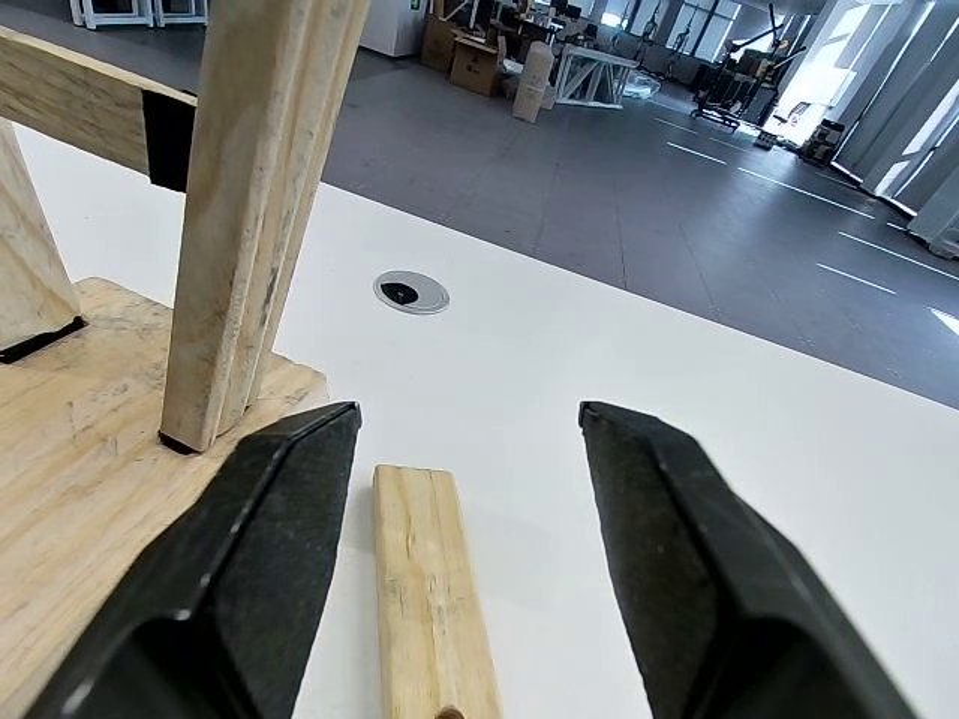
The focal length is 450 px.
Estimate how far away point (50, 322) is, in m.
0.197
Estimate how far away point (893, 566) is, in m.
0.267
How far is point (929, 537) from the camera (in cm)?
29.5
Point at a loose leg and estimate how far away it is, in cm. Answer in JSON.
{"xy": [427, 586], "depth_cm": 16.7}
